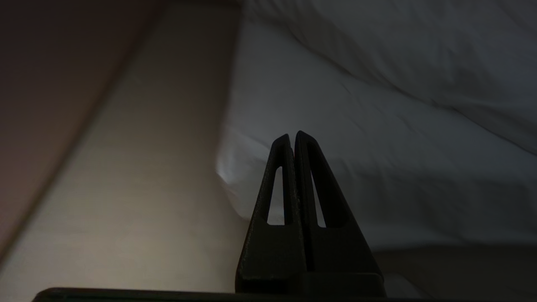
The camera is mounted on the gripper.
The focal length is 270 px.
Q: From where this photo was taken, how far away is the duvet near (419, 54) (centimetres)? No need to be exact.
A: 62 centimetres
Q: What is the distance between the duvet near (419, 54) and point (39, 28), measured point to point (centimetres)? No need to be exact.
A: 117 centimetres
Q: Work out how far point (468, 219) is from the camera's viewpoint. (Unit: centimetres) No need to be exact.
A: 65 centimetres
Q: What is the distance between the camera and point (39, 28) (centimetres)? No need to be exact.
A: 91 centimetres
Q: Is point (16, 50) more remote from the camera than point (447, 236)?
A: yes
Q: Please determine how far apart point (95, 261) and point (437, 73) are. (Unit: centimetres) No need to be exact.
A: 108 centimetres
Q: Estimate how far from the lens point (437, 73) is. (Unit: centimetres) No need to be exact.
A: 62 centimetres
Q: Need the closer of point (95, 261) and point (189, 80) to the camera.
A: point (95, 261)
